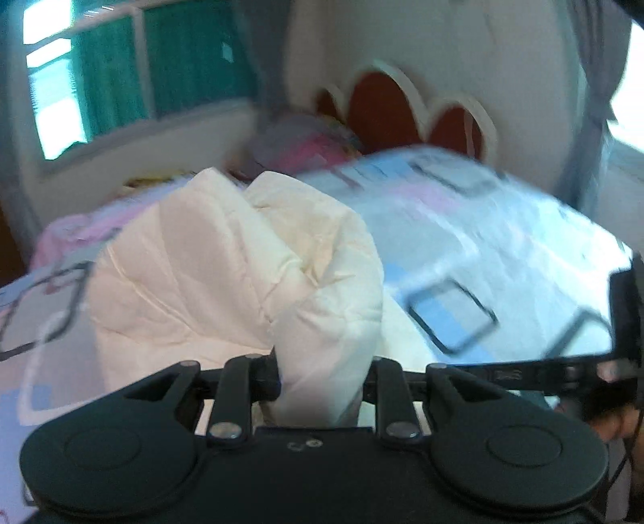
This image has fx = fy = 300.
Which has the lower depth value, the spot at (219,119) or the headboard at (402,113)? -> headboard at (402,113)
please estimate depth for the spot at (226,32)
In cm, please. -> 140.0
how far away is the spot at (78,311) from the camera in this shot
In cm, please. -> 39.9
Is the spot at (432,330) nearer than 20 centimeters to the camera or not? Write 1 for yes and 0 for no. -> 0
